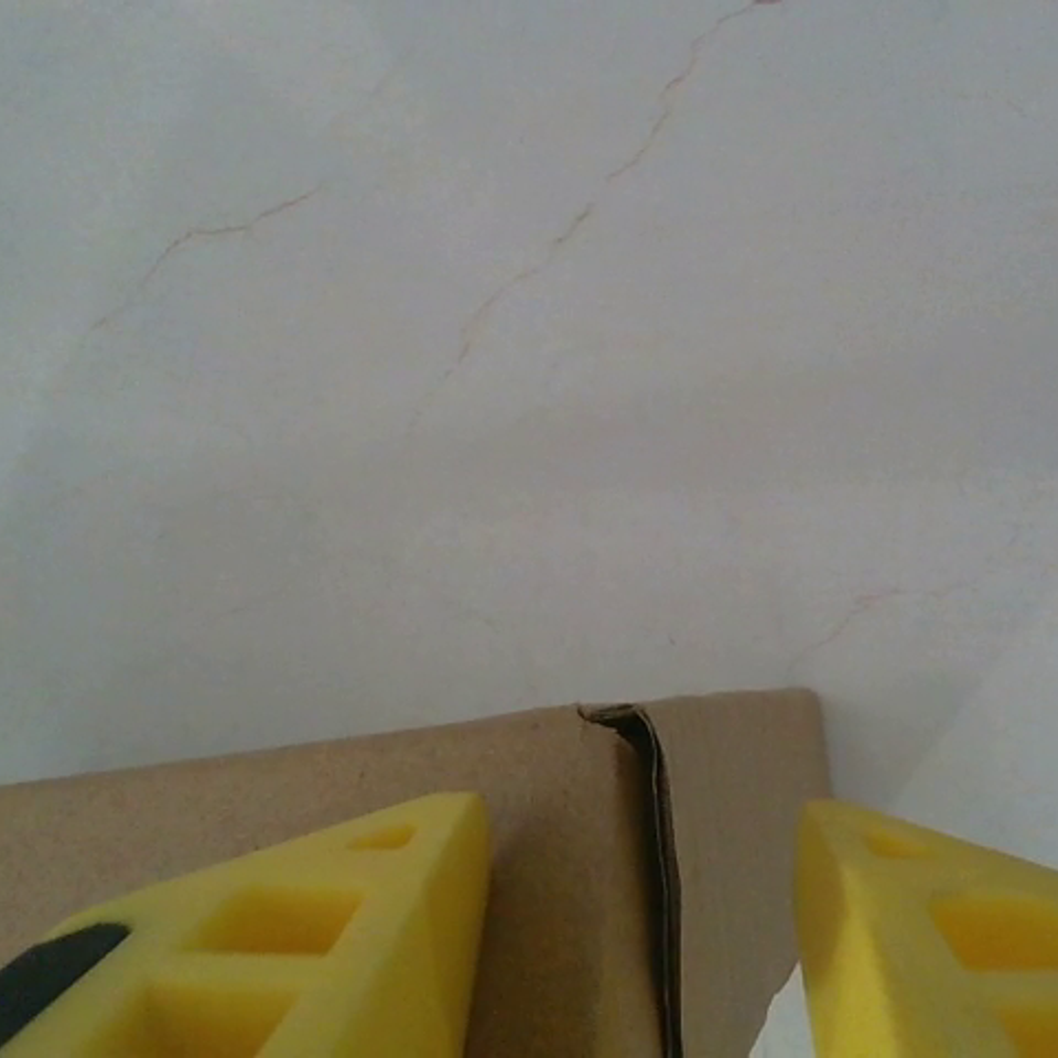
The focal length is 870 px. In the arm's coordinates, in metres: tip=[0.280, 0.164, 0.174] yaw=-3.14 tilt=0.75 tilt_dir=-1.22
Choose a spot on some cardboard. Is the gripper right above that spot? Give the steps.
Cardboard: pixel (638, 935)
Spot straight below the gripper: (684, 822)
Error right in the picture ≈ -0.004 m
Error up in the picture ≈ -0.013 m
Picture right, in the arm's axes = (cos(yaw), sin(yaw)) = (cos(-3.14), sin(-3.14)) = (-1.000, -0.002)
Picture up, in the arm's axes = (-sin(yaw), cos(yaw)) = (0.002, -1.000)
Move = error right × picture right + error up × picture up = -0.004 × (-1.000, -0.002) + (-0.013) × (0.002, -1.000) = (0.004, 0.013) m
Target = tip + move = (0.280, 0.164) + (0.004, 0.013) = (0.284, 0.177) m
Distance to move = √(0.004² + 0.013²) = 0.014 m
Lined up (within 0.02 m)? 0.014 < 0.02, so yes
